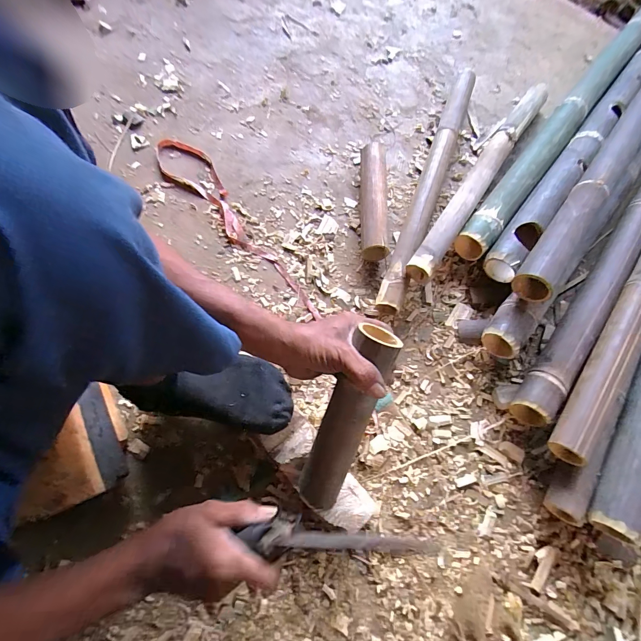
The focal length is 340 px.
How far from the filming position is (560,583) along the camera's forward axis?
488mm

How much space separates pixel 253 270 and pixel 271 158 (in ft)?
0.857

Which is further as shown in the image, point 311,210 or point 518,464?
point 311,210

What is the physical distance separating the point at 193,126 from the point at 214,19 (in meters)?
0.336

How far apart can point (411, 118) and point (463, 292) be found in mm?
442

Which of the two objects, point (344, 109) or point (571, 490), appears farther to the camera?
point (344, 109)

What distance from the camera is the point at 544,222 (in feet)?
1.988

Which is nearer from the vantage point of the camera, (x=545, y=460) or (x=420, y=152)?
(x=545, y=460)

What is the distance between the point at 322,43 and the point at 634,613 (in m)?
1.229

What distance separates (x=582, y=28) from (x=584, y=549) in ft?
3.873

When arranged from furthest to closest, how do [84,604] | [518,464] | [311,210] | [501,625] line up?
[311,210], [518,464], [501,625], [84,604]

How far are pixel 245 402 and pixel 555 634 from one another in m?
0.540

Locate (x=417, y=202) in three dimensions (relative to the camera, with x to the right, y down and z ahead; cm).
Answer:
(19.1, -23.1, 65.5)

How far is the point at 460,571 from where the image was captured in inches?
19.06

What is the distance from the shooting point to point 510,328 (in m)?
0.533

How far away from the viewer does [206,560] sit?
12.25 inches

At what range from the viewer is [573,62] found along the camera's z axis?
89.5 centimetres

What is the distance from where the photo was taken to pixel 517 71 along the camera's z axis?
0.827 metres

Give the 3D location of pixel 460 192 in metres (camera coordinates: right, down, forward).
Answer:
(0.266, -0.243, 0.632)

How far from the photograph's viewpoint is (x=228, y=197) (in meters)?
0.673

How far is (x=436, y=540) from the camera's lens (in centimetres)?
49.7

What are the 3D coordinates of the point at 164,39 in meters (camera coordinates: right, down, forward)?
(-0.356, -0.649, 0.796)

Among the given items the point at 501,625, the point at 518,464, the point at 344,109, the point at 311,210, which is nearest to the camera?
the point at 501,625
